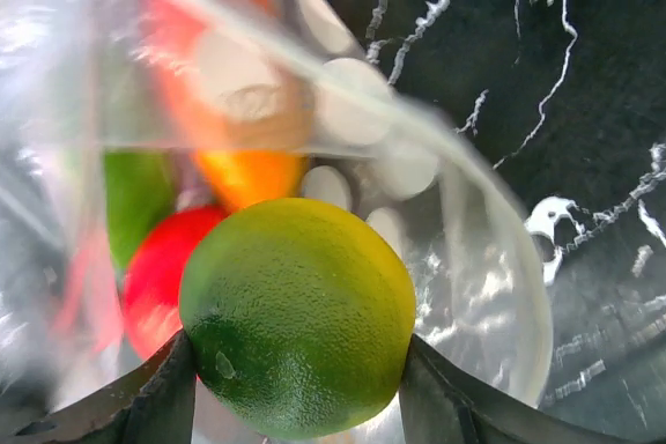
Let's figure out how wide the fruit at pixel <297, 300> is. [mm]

Roughly 63 mm.

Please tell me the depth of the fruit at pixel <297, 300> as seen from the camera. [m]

Roughly 0.113 m from the viewpoint.

